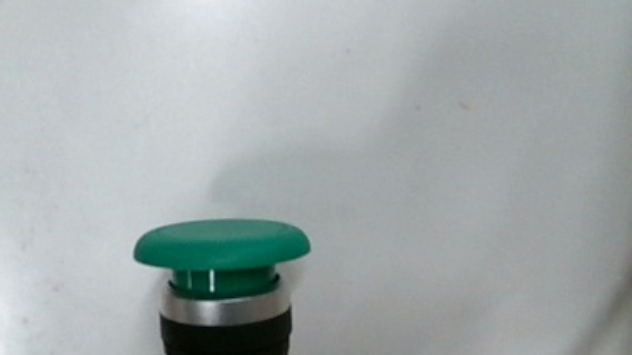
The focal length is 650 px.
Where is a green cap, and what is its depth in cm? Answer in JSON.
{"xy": [224, 259], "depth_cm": 13.5}
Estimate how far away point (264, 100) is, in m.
0.177
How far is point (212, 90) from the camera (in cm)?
17.7
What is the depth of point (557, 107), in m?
0.178
